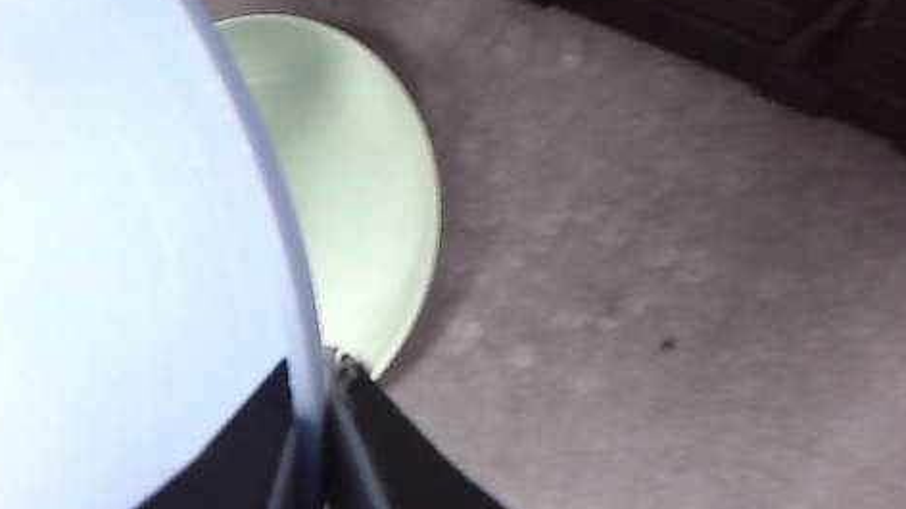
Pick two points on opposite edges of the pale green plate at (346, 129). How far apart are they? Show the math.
Actual span ≈ 15.4 cm
Opposite edges: (303, 19), (407, 334)
Span in pixels = sqrt((407 - 303)^2 + (334 - 19)^2) = 332 px
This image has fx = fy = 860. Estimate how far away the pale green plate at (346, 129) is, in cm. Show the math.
Depth = focal length * actual span / span in pixels = 860 * 15.4 / 332 = 39.9 cm
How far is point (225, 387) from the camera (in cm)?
15.7
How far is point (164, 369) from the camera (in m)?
0.169
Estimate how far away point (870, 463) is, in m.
0.300
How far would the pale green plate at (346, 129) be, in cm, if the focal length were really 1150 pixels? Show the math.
Depth = focal length * actual span / span in pixels = 1150 * 15.4 / 332 = 53.3 cm
